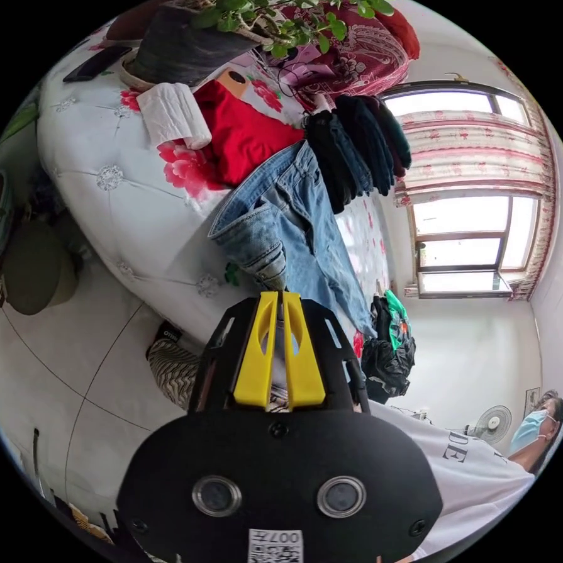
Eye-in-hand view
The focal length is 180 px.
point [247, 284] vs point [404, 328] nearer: Point [247, 284].
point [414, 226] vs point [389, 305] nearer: Point [389, 305].
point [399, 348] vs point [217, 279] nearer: Point [217, 279].
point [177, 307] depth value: 21.9 cm.
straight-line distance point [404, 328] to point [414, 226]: 152.9 cm.
